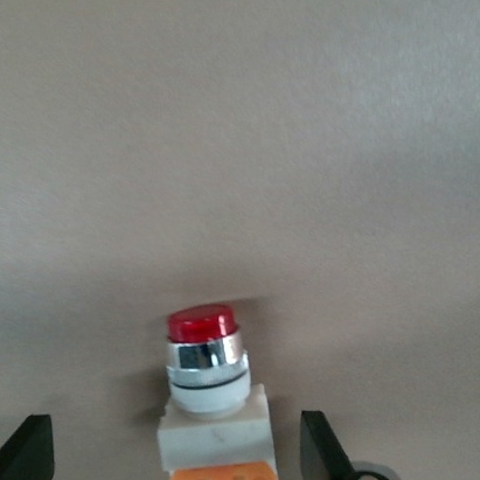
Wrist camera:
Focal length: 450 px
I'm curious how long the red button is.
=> 2.4 centimetres.
